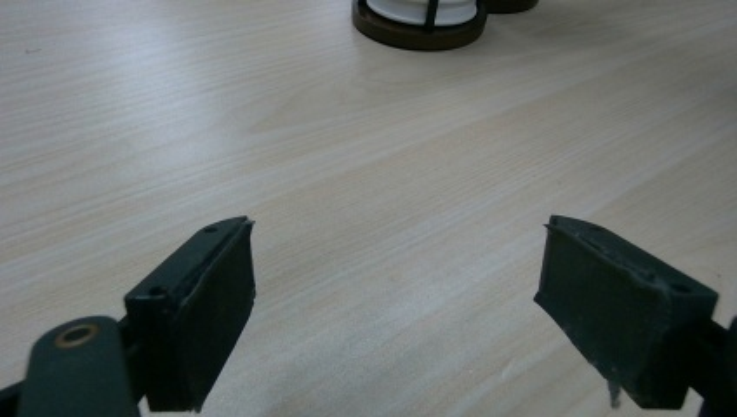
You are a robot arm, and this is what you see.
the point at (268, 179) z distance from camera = 18.2 centimeters
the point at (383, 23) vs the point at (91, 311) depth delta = 14.0 centimeters
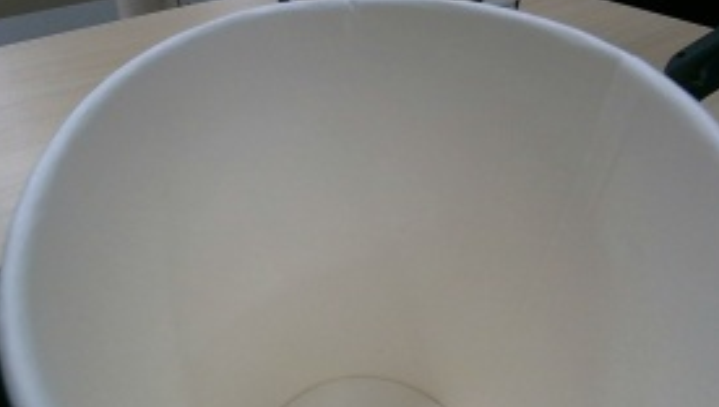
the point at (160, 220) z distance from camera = 9.0 centimeters
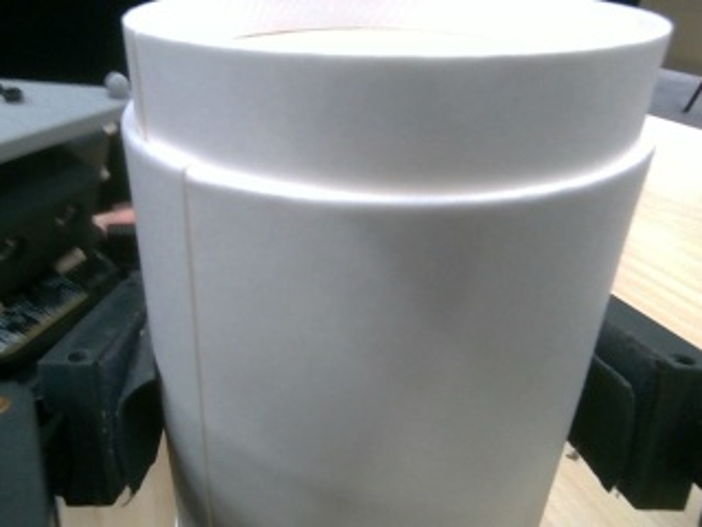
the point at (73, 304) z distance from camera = 11.7 centimeters
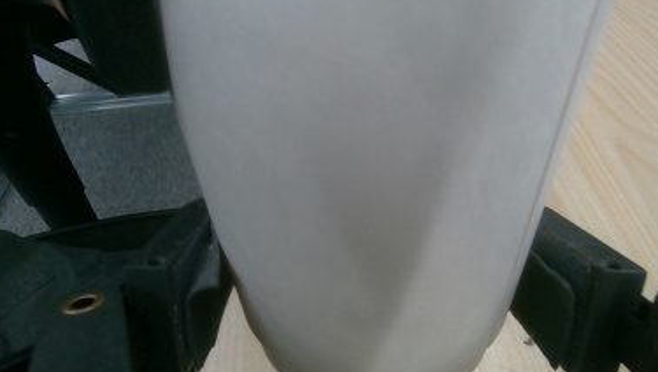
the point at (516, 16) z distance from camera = 4.5 centimeters
